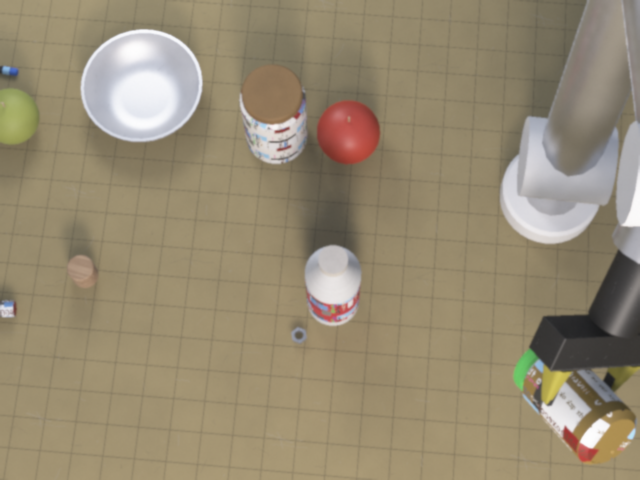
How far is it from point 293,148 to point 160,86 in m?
0.189

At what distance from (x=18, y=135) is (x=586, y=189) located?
0.644 m

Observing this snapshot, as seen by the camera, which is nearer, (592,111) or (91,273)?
(592,111)

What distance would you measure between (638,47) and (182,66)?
2.162ft

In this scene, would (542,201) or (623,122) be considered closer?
(542,201)

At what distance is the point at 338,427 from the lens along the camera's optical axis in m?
1.386

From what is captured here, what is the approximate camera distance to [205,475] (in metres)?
1.372

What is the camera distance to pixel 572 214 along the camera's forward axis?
4.657 feet

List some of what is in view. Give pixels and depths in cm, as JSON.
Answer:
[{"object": "jar", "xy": [580, 411], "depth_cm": 108.5}]

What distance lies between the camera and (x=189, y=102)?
1486mm

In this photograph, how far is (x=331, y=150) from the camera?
56.34 inches

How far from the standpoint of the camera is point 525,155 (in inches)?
52.13

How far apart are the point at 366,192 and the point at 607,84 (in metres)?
0.393

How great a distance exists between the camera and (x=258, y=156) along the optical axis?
146.8 centimetres

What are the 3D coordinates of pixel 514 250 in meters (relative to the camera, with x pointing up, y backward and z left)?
(-0.012, -1.444, -0.223)

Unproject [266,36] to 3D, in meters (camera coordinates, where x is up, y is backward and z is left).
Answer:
(0.247, -1.527, 0.065)

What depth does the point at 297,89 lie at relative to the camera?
1364 mm

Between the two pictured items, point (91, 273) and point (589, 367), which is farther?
point (91, 273)
